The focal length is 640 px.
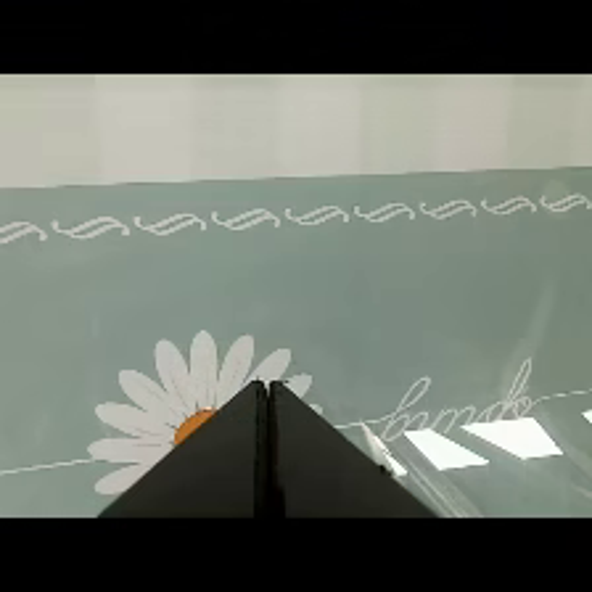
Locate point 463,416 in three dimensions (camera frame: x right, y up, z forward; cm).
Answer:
(10.8, -6.3, 36.4)

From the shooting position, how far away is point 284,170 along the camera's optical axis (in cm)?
29.5

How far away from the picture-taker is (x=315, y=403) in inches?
13.17

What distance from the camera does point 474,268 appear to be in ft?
1.109

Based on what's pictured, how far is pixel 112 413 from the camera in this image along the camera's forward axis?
0.306 meters

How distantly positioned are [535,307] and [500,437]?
0.263ft

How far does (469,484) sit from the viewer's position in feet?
1.243

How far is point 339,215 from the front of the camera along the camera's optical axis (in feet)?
1.014

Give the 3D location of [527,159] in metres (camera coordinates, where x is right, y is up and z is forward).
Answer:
(0.130, 0.076, 0.328)

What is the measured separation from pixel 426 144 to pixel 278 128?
76mm

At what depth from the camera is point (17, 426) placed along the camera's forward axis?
29.5cm

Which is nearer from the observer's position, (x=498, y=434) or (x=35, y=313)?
(x=35, y=313)

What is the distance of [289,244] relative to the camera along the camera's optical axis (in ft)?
1.005

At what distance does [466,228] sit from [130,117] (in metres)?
0.176

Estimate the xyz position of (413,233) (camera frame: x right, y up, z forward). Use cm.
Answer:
(7.0, 3.7, 32.3)

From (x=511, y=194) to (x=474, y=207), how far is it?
0.022 metres

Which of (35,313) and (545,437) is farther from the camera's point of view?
(545,437)

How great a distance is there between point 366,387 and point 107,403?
134 mm

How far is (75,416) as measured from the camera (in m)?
0.301

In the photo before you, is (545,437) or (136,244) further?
(545,437)

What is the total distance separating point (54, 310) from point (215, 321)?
0.074m
